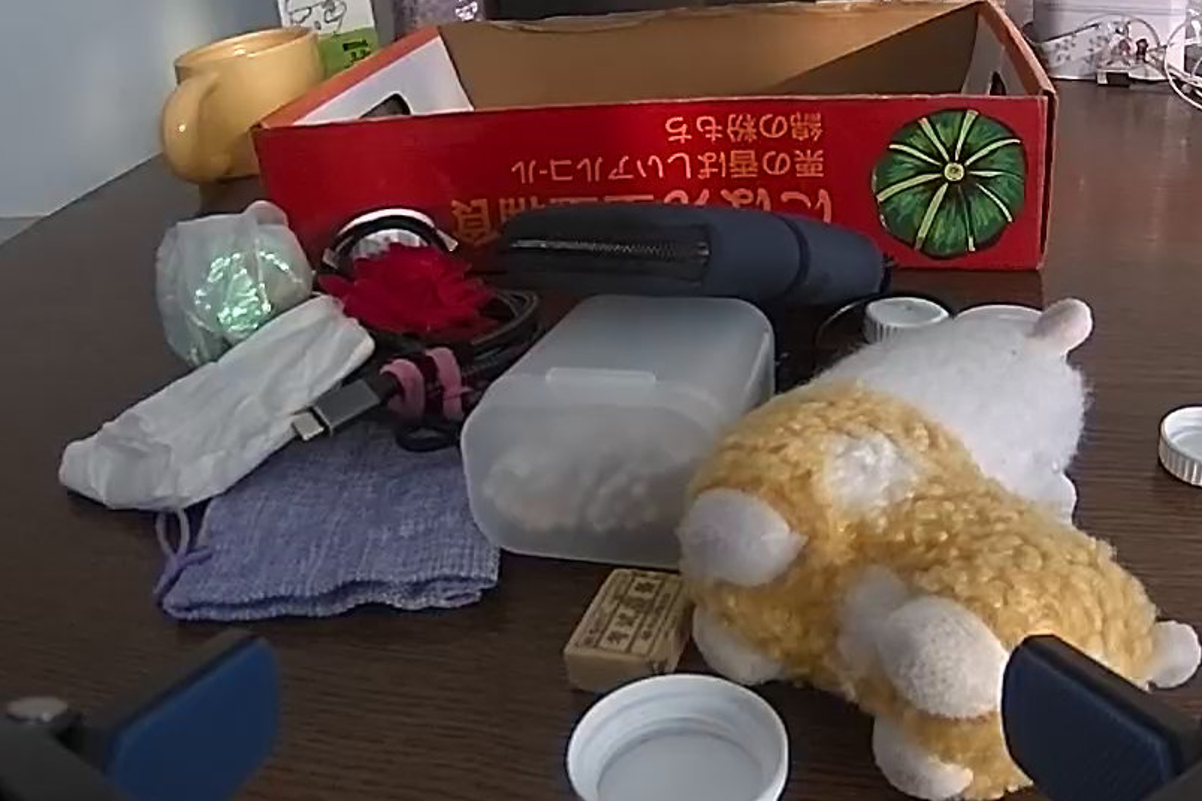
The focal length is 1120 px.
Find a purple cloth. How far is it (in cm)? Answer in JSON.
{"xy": [355, 519], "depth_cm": 29.5}
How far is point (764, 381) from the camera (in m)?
0.301
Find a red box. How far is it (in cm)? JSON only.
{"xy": [894, 121], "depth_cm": 39.8}
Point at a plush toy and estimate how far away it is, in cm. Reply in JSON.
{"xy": [878, 532], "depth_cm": 20.4}
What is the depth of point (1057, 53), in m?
0.689
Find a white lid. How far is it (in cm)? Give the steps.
Position in the image: (679, 762)
Edges: (568, 773), (787, 773)
Span in the image = 787 - 568 = 219 px
True span ~ 4.2 cm
Depth = focal length * true span / span in the image = 1120 * 4.2 / 219 = 21.5 cm
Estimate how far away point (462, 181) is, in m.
0.442
